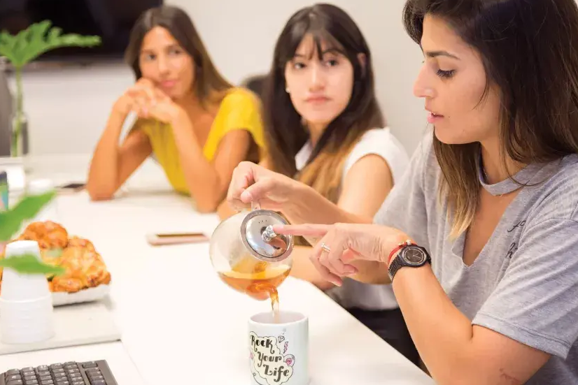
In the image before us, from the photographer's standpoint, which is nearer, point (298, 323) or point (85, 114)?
point (298, 323)

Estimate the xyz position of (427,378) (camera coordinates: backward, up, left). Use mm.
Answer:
(-1130, -265, -198)

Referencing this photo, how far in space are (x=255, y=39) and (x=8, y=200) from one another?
204cm

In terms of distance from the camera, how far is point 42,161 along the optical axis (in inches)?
130

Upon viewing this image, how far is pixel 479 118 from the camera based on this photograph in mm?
1142

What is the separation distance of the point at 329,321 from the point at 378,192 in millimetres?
537

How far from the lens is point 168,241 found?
76.0 inches

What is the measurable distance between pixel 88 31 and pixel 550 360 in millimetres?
3054

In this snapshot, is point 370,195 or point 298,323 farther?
point 370,195

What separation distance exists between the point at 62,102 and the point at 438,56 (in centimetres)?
290

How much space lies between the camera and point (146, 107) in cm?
252

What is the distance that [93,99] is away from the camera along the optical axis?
377cm

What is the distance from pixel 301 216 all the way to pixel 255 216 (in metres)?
0.40

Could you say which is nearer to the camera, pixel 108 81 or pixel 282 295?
pixel 282 295

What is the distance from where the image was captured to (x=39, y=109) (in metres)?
3.70

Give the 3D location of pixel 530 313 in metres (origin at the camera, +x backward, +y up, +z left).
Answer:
(-1.02, -0.16, -0.31)

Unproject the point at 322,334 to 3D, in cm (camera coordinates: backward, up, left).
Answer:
(-130, -23, -6)

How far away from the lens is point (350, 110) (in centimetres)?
204

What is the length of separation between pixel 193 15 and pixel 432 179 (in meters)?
2.66

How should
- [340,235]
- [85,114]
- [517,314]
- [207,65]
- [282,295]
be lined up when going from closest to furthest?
[517,314] < [340,235] < [282,295] < [207,65] < [85,114]

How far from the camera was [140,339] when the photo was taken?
127 cm

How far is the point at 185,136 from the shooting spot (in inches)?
96.2

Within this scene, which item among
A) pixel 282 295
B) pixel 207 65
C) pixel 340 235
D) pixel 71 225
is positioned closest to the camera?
pixel 340 235
